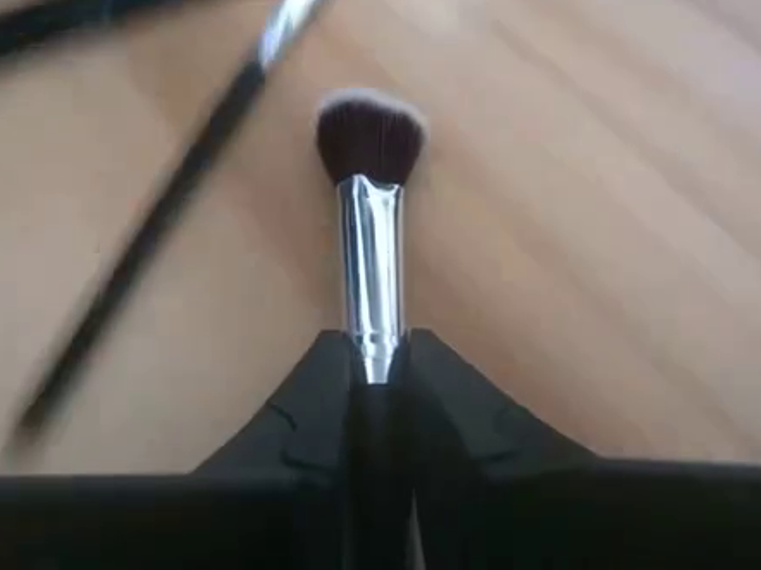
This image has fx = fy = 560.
- open gripper how much for the silver ferrule near <372, 200> (cm)? Roughly is fine.
- 1 centimetre
- What depth does the camera see the handle near <238, 99> at?
1. 13 centimetres 2. 9 centimetres 3. 7 centimetres 4. 19 centimetres
- 1
- What is the longest measurement of the silver ferrule near <372, 200>?
1. 6 centimetres 2. 4 centimetres
- 2
- Let me know the depth of the brush near <372, 130>.
1. 12 centimetres 2. 6 centimetres
- 1
